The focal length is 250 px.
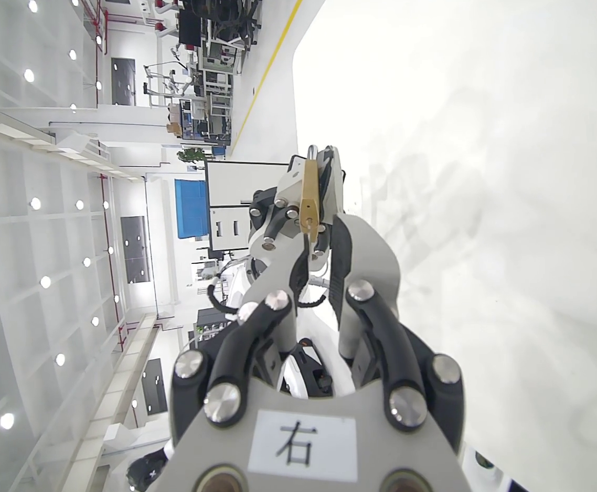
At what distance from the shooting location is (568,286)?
0.155 meters

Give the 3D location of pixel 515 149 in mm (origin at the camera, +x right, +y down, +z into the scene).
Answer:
(163, -72, 173)

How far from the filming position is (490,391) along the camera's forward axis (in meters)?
0.221

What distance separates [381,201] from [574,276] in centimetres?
20.5

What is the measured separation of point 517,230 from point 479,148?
7.4 centimetres

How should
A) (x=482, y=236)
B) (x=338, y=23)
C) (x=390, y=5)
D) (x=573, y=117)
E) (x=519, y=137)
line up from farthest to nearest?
(x=338, y=23) > (x=390, y=5) > (x=482, y=236) > (x=519, y=137) > (x=573, y=117)

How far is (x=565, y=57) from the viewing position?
13.3 centimetres

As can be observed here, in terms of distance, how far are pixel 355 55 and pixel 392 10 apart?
0.252 ft

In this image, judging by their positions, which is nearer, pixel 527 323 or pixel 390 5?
pixel 527 323

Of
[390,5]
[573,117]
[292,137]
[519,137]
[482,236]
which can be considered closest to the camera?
[573,117]

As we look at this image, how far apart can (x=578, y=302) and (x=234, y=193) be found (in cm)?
205.7

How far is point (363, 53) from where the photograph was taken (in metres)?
0.316

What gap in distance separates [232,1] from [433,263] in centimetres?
503.9

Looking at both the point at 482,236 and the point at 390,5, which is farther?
the point at 390,5

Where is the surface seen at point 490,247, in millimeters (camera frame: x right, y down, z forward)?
(163, 1, 203)

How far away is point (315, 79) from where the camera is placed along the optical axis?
0.446 meters

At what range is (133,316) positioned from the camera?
6.037 meters

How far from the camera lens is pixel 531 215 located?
0.559 feet

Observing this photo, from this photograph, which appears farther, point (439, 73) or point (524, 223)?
point (439, 73)

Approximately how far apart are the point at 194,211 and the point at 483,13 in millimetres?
2164

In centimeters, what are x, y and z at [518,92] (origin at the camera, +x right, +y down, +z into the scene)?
(16.1, -11.2, 16.3)

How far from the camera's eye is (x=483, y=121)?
19.1cm

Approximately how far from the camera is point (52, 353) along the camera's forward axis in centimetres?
393.3
